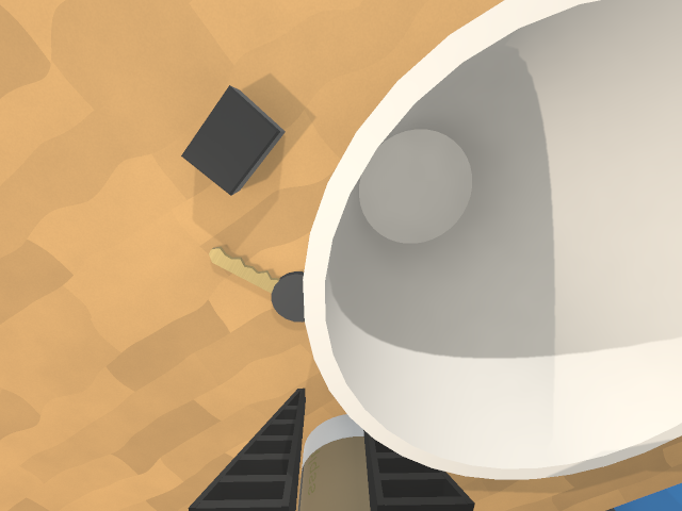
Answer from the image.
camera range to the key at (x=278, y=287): 15cm.
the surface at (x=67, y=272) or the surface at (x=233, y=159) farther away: The surface at (x=67, y=272).
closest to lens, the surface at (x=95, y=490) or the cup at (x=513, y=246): The cup at (x=513, y=246).
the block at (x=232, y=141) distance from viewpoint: 11cm.
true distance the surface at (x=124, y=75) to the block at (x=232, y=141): 5cm.
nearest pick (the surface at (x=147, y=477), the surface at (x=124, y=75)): The surface at (x=124, y=75).
